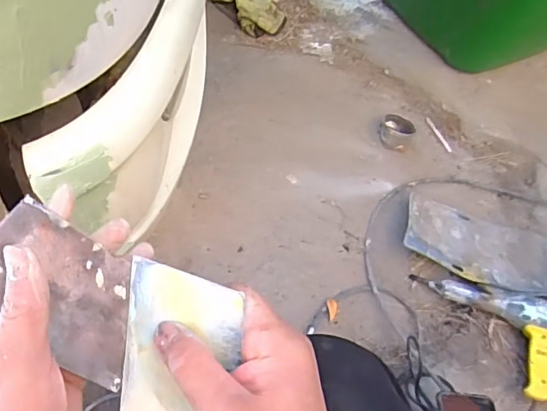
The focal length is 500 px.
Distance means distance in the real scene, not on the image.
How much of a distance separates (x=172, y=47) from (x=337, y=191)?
64.7cm

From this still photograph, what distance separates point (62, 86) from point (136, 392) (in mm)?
209

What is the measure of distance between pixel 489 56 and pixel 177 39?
0.927 metres

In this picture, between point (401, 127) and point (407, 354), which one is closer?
point (407, 354)

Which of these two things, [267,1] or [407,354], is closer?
[407,354]

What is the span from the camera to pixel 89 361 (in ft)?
0.962

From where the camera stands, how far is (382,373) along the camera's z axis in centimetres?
56.6

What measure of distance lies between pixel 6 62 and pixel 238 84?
91.7 cm

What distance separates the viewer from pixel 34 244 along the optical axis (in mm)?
265

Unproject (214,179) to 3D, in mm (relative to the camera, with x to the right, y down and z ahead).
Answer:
(-127, -56, 1049)

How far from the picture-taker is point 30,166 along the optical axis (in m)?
0.360

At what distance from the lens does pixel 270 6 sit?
128.7cm

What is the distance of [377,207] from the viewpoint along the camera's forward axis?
1043mm

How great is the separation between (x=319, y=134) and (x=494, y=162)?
0.348 m

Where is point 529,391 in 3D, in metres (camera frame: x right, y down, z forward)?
(0.369, 0.274, 0.848)

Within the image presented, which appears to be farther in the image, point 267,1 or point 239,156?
point 267,1

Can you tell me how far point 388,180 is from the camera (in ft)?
3.577

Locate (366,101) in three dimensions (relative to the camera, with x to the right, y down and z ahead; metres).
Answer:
(0.198, -0.233, 1.180)

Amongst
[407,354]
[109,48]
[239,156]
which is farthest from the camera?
[239,156]

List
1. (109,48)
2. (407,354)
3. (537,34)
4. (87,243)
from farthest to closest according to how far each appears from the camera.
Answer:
(537,34), (407,354), (109,48), (87,243)

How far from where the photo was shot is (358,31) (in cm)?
128.1

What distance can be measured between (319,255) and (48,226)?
743mm

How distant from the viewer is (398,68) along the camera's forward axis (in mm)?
1228
